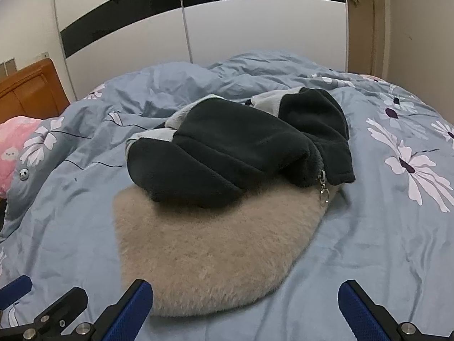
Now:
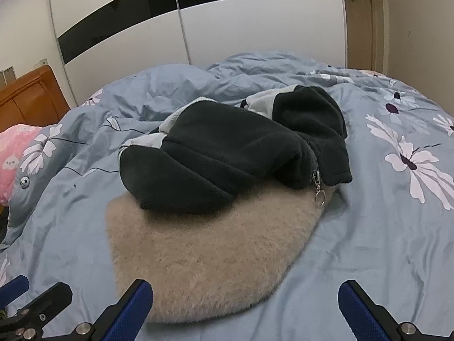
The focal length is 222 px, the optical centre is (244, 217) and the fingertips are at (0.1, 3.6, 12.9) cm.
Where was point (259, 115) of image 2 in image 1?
[267, 113]
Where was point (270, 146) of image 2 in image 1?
[278, 144]
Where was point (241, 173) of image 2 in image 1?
[250, 168]
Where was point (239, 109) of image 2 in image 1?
[248, 107]
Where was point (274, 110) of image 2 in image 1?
[280, 110]
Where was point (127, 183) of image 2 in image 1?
[135, 175]
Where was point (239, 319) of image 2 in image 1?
[246, 312]
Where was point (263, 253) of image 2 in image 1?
[271, 247]
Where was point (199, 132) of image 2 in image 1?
[209, 128]
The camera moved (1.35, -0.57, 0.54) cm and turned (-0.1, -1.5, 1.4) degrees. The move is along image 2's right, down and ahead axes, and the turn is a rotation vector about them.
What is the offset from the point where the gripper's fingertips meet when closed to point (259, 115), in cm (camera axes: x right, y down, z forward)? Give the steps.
Match in image 1: (267, 113)
Lens distortion: too large to triangulate
Estimated depth ≈ 21.6 cm
Right of the camera ≈ 1.6 cm
Down from the camera ≈ -10.8 cm
From the fingertips = (right, down, depth) - fingertips = (1.6, -10.8, 21.6) - (0.1, 3.6, 12.9) = (1.5, -14.4, 8.7) cm
Between the fingers? no
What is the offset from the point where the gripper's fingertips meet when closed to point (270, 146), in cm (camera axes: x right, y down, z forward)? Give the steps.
Match in image 1: (278, 144)
Lens distortion: too large to triangulate
Estimated depth ≈ 19.8 cm
Right of the camera ≈ 2.4 cm
Down from the camera ≈ -6.6 cm
From the fingertips = (right, down, depth) - fingertips = (2.4, -6.6, 19.8) - (0.1, 3.6, 12.9) = (2.3, -10.2, 6.9) cm
Between the fingers? no
